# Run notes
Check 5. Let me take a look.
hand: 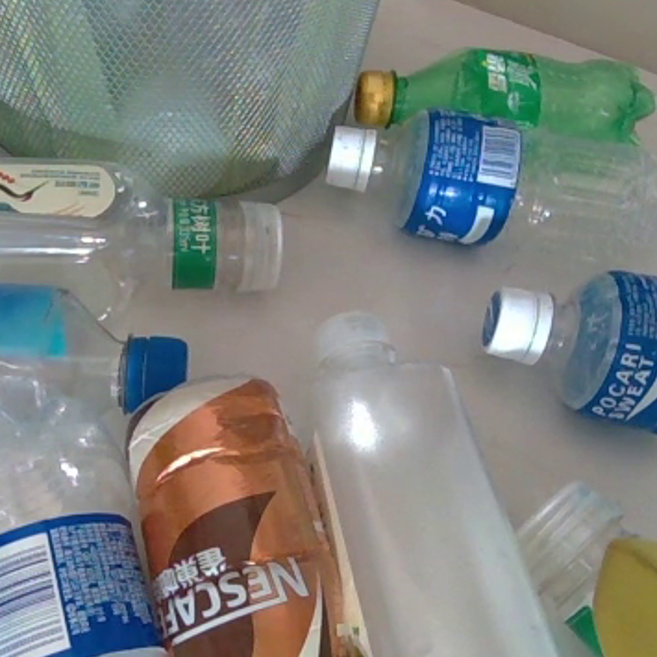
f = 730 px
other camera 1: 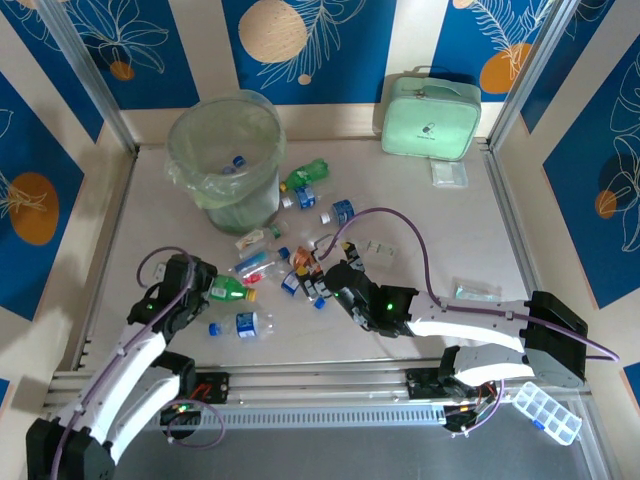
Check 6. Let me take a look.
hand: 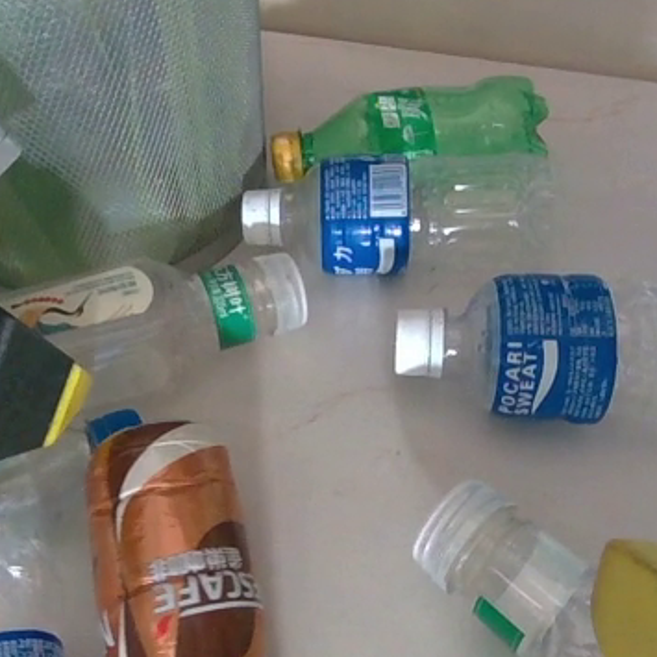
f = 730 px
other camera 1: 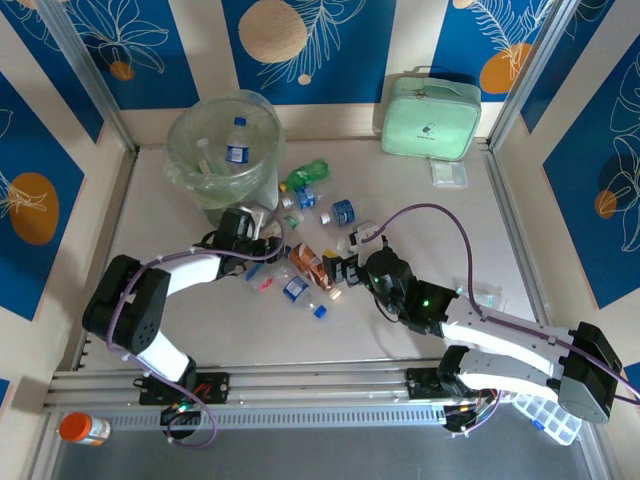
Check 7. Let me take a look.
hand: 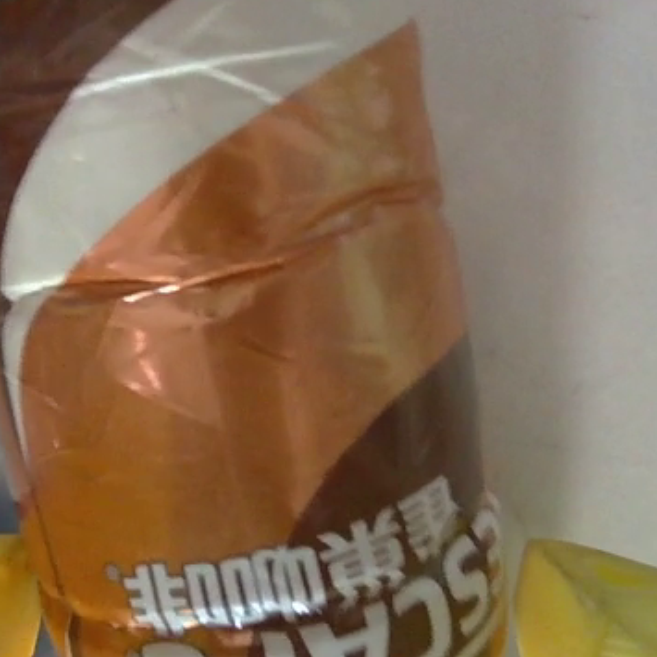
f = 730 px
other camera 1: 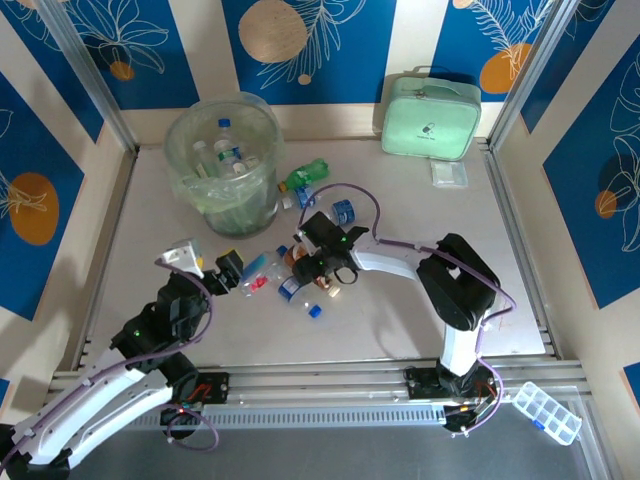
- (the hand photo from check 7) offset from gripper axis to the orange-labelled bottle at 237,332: 0 cm to the left, 4 cm up
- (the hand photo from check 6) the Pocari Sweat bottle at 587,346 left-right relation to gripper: right
